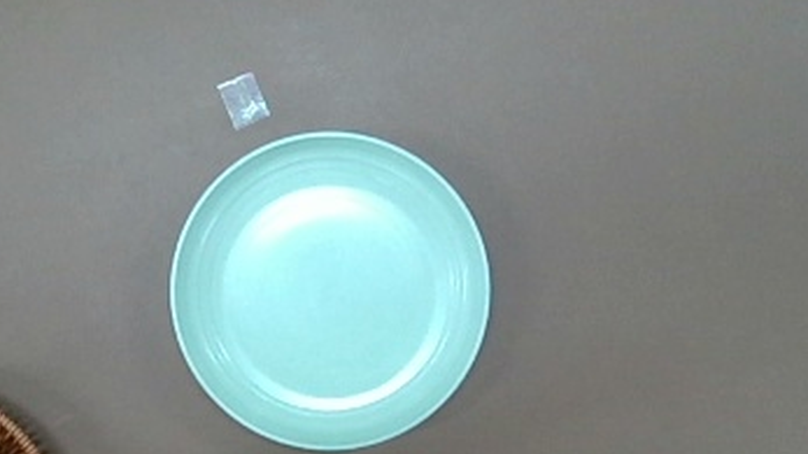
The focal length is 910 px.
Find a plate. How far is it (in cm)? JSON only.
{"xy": [331, 266], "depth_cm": 57.9}
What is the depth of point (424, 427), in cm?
59.3
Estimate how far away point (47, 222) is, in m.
0.58
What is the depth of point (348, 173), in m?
0.57
